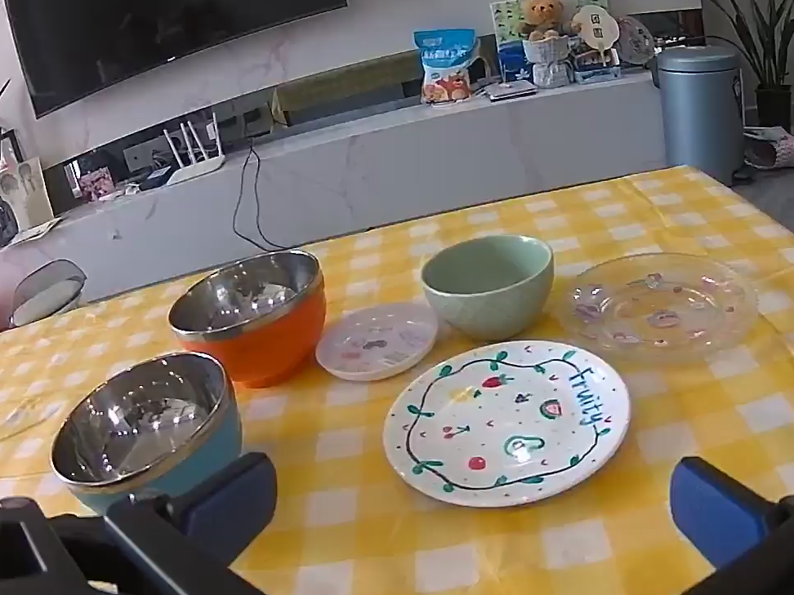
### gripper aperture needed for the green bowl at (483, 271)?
My estimate is 83mm.

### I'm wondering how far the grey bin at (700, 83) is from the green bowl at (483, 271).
It comes to 1290mm.

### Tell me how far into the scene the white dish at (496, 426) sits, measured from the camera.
Approximately 341mm.

